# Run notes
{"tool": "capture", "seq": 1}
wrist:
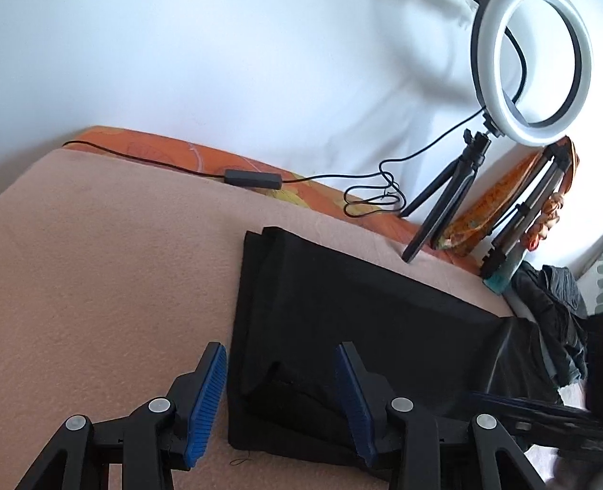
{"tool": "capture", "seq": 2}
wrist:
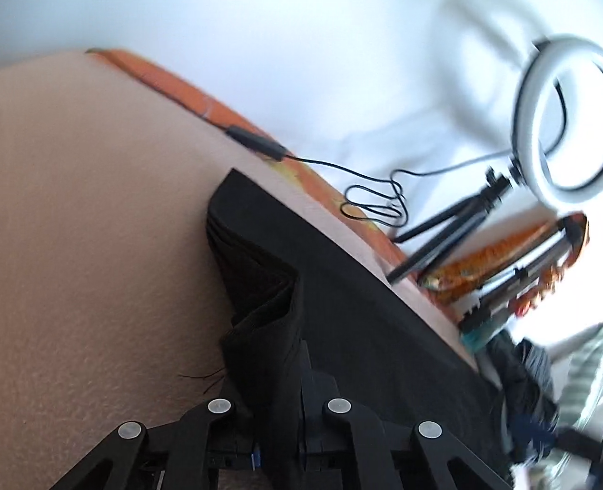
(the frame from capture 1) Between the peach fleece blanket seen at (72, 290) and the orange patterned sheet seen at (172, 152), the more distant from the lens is the orange patterned sheet.
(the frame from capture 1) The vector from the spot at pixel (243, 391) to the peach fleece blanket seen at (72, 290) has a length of 130 millimetres.
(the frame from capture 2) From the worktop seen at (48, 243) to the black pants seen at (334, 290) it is 185 millimetres.
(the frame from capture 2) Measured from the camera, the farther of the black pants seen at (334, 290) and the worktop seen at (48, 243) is the black pants.
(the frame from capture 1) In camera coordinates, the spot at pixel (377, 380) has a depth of 87 millimetres.
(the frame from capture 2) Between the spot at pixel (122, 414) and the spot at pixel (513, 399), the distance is 526 millimetres.
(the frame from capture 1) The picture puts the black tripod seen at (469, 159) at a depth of 333 millimetres.
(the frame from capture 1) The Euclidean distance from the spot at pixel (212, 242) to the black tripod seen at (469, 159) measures 335 millimetres.
